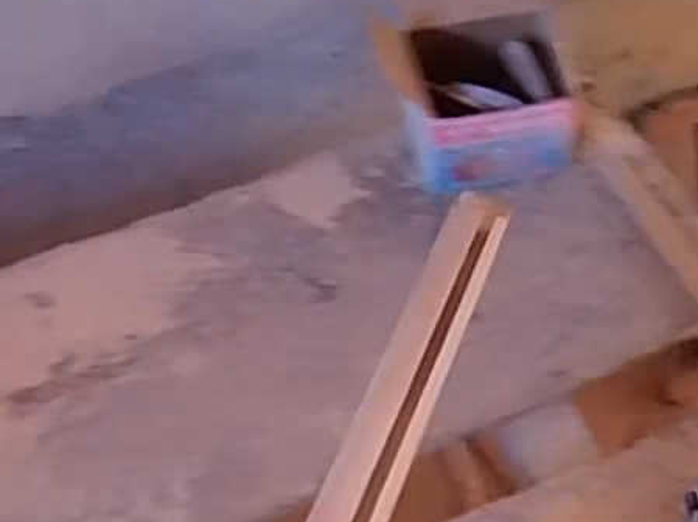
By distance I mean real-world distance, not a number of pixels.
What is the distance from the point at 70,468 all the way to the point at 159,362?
0.107 meters

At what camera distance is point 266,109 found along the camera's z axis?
40.27 inches

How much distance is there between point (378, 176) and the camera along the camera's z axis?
0.899 meters

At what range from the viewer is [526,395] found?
2.643ft

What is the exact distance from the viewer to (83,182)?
3.319 ft

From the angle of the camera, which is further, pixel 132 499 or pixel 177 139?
pixel 177 139

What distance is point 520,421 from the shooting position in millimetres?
813

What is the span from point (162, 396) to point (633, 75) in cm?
75.9

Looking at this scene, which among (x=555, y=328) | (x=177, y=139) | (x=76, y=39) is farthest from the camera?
(x=177, y=139)

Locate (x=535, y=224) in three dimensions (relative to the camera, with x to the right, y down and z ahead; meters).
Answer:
(0.166, -0.033, 0.858)

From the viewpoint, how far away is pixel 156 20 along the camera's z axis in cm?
90.9

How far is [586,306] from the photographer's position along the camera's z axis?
80.8 cm

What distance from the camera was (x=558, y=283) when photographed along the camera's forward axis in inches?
32.69

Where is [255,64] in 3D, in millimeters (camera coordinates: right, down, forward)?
(-92, -196, 979)

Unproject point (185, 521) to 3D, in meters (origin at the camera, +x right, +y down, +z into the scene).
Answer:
(-0.122, 0.195, 0.734)

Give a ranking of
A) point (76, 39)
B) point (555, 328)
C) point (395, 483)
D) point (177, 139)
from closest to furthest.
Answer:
1. point (395, 483)
2. point (555, 328)
3. point (76, 39)
4. point (177, 139)

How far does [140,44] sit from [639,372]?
3.005 ft

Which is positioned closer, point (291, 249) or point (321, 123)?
point (291, 249)

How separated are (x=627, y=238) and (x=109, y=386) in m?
0.455

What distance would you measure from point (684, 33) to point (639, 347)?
0.587m

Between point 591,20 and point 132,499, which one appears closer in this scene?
point 132,499

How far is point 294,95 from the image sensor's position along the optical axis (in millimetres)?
1017

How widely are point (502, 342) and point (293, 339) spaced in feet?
0.574
